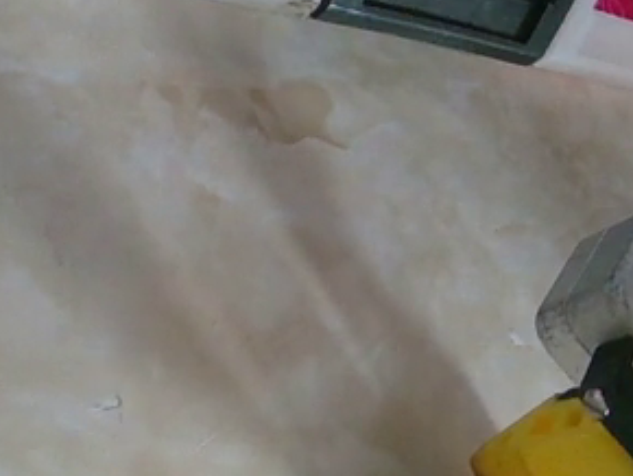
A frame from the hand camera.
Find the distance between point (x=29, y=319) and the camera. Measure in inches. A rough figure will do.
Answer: Point (x=29, y=319) has a depth from the camera of 9 inches.
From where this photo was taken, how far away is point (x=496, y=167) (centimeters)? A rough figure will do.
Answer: Seen from the camera, point (x=496, y=167) lies at a depth of 38 centimeters.
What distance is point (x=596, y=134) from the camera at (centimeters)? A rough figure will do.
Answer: From the lens, point (x=596, y=134) is about 44 centimeters away.
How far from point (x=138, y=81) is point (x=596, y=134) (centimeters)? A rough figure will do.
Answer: The 3D distance between point (x=596, y=134) and point (x=138, y=81) comes to 25 centimeters.
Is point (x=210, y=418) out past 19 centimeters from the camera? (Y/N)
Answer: Y
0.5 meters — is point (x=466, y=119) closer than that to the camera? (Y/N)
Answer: Y
